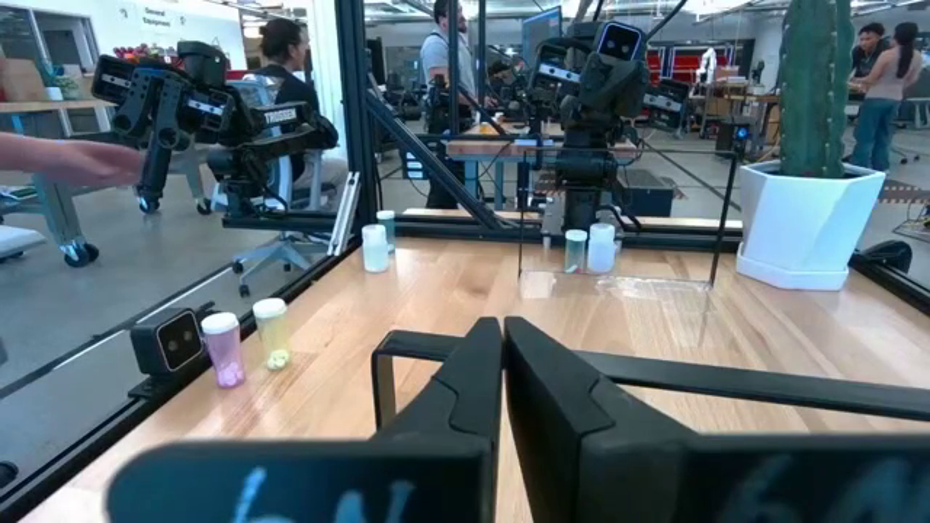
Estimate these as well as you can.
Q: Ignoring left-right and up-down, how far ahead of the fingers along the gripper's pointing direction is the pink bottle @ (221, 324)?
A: 25.1 cm
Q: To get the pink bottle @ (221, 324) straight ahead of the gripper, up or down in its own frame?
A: Down
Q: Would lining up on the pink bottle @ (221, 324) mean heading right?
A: No
